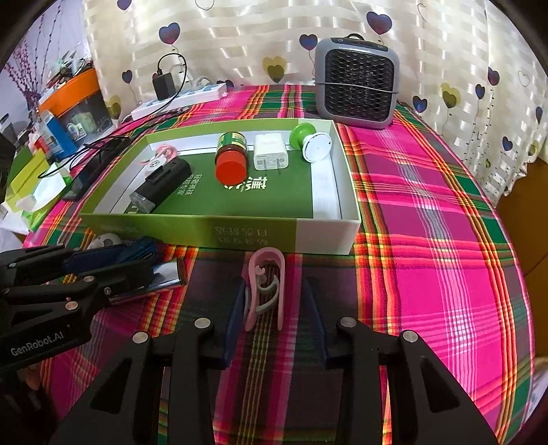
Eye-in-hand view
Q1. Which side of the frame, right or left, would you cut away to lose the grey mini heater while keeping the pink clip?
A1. right

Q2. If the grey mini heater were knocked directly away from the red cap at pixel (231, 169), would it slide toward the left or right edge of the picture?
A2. right

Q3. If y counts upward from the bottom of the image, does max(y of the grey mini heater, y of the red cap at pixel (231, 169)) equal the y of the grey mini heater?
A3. yes

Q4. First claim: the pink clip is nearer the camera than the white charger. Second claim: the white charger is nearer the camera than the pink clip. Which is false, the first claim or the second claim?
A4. the second claim

